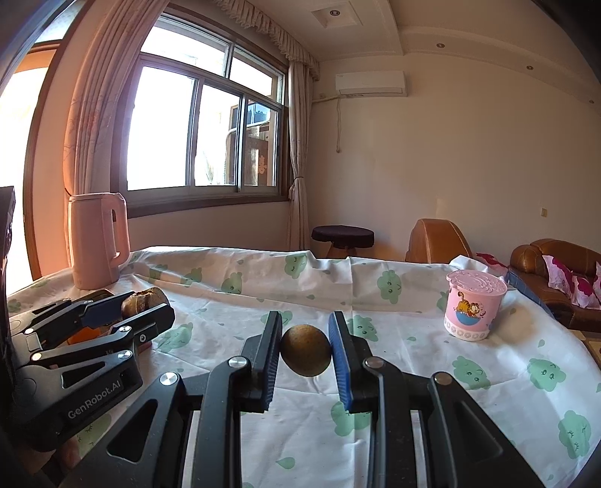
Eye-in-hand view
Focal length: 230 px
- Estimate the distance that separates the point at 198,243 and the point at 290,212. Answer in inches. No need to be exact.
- My estimate is 47in.
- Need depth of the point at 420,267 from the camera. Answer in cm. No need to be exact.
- I'd say 40cm.
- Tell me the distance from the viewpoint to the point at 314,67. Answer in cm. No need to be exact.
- That's 205cm.
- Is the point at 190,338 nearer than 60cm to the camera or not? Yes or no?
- yes
